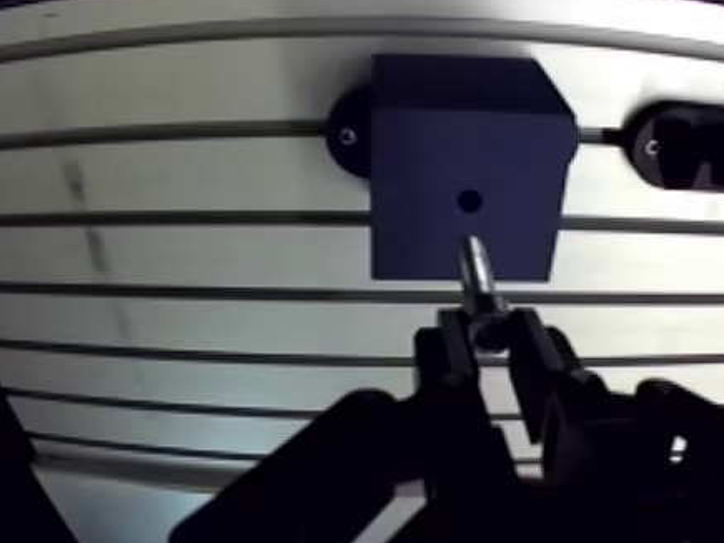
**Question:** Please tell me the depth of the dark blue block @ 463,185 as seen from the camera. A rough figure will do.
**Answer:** Around 23 centimetres.

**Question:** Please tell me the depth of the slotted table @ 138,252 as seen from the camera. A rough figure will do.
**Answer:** Close to 35 centimetres.

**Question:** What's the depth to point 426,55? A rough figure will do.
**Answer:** Looks like 27 centimetres.

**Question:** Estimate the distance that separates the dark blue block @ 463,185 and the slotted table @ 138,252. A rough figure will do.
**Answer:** Approximately 20 centimetres.

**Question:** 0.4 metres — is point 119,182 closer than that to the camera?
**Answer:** Yep

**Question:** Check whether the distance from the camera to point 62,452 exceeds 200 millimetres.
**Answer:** Yep

